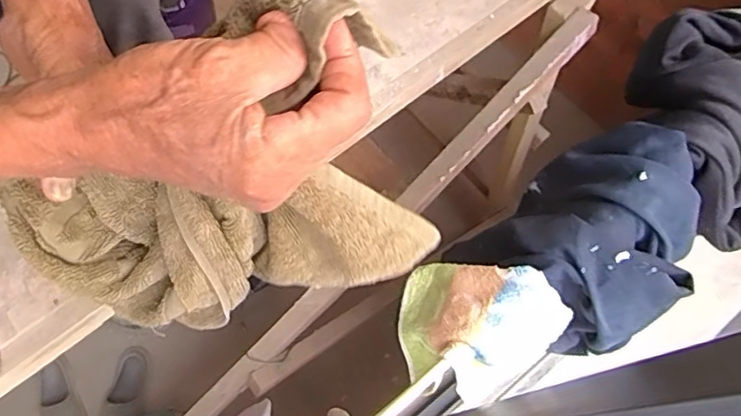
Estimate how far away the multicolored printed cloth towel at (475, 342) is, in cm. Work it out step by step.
Edges: (397, 320), (572, 320)
Actual span ≈ 16.5 cm
Span in the image = 572 - 397 = 175 px
Focal length ≈ 570 px
Depth = focal length × actual span / span in the image = 570 × 16.5 / 175 = 53.7 cm
